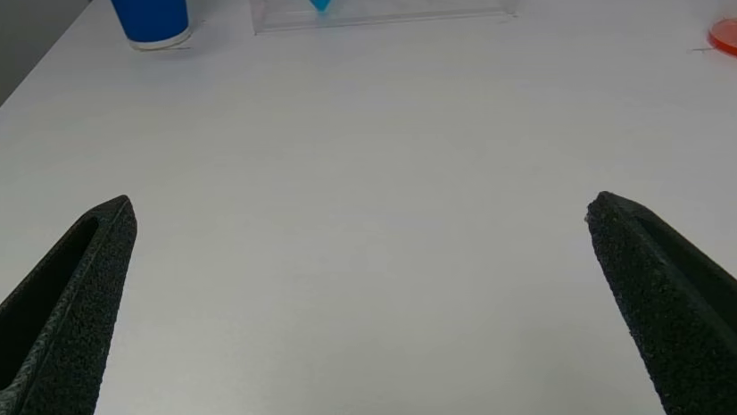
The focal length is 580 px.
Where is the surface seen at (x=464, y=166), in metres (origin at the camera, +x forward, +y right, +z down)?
(0.355, 0.057, -0.024)

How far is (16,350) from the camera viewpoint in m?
0.079

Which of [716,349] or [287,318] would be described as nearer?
[716,349]

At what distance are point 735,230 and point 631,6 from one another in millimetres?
300

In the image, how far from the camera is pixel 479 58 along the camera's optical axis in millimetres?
468

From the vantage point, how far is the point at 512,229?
31.1cm

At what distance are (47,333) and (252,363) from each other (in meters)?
0.177

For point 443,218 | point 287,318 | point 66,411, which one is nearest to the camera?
point 66,411

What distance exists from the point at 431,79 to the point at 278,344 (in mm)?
258

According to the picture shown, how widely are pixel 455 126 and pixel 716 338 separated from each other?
31.4cm

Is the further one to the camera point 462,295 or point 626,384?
point 462,295

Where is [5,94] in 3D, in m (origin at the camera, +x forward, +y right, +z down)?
(0.816, -0.539, -0.169)

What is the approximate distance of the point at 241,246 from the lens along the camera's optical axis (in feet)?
1.008

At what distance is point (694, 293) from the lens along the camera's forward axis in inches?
3.66

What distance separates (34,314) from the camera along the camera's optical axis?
0.083 meters

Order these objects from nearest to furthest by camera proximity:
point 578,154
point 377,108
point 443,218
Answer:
point 443,218, point 578,154, point 377,108

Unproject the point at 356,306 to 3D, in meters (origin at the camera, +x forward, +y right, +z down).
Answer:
(0.273, -0.006, 0.047)

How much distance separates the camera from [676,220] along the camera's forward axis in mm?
313

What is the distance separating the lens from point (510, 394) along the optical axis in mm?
235

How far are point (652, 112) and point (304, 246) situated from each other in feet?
0.826

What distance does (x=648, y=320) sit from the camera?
0.340ft

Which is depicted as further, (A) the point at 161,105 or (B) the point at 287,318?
(A) the point at 161,105

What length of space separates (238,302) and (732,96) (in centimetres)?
35.5
